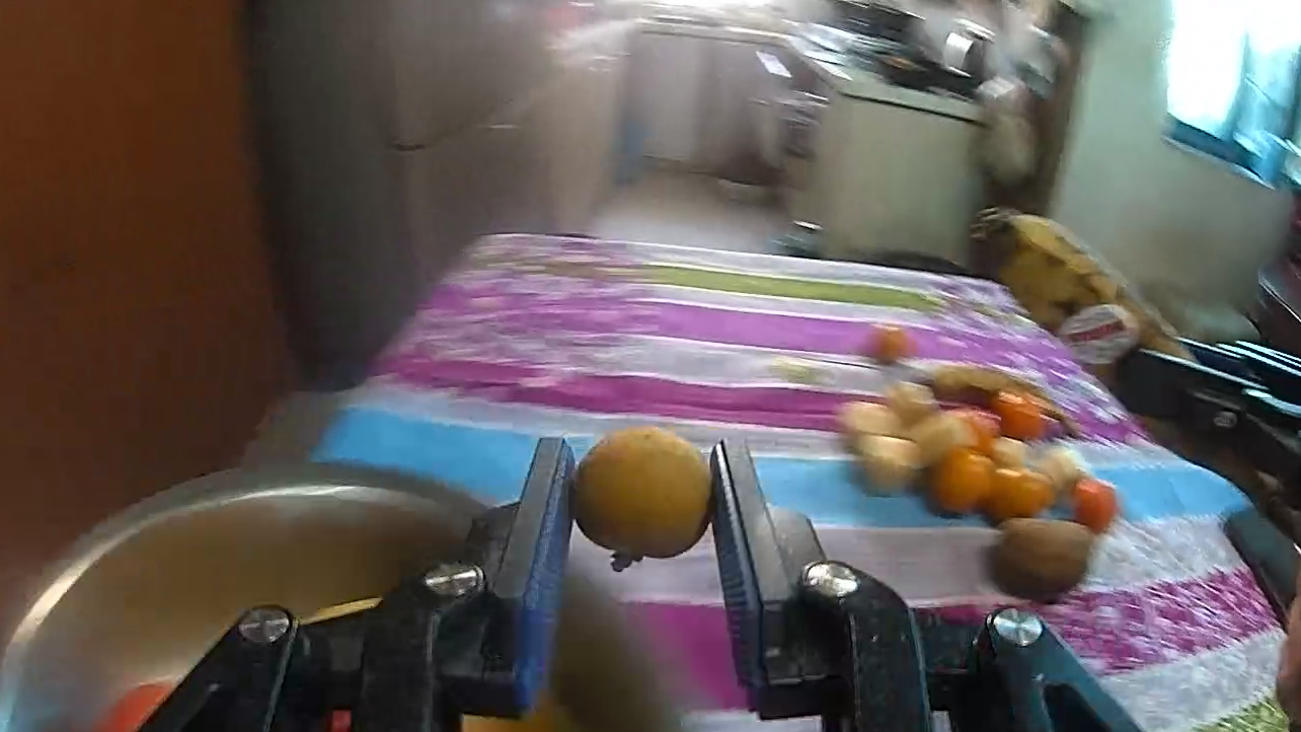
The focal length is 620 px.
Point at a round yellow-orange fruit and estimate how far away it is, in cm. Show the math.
Pixel: (643, 495)
Opposite edges: (626, 427), (658, 558)
Size in pixels = sqrt((658 - 626)**2 + (558 - 427)**2) = 135 px
Physical size ~ 2.5 cm
Depth = focal length * physical size / size in pixels = 620 * 2.5 / 135 = 11.5 cm
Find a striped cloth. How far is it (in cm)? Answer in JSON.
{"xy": [643, 327], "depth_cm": 51.8}
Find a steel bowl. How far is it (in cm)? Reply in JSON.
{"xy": [167, 561], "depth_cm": 20.5}
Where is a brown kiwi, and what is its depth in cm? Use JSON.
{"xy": [1044, 556], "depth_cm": 26.8}
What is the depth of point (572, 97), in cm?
187.6
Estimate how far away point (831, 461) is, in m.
0.383
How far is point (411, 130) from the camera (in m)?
0.812
